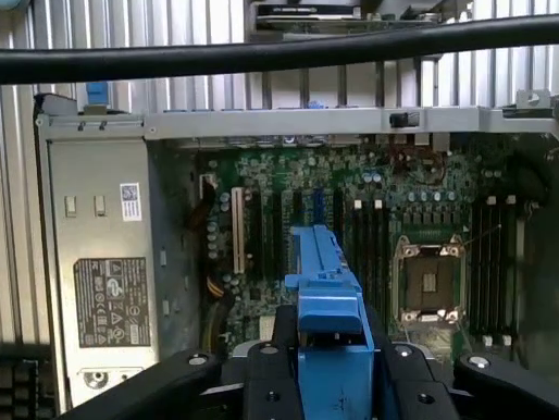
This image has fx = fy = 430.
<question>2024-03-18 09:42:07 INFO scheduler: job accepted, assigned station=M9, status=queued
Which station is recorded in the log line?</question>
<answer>Station M9</answer>
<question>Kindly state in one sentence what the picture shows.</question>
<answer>The picture shows the exposed interior of a desktop computer, viewed from above, with black and blue gripper parts in the foreground.</answer>
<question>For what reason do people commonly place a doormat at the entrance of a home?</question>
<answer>A doormat allows people to wipe dirt and moisture from their shoes before entering.</answer>
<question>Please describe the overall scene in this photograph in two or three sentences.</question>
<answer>An open computer case is seen from above, exposing a green circuit board with several long slots and a square processor socket. A grey metal unit with printed labels occupies the left side of the case. Black and blue gripper parts extend into view from the bottom, and a thick black cable crosses the top.</answer>
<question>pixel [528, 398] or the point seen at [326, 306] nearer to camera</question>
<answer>That's pixel [528, 398].</answer>
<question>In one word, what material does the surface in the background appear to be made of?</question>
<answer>Metal</answer>
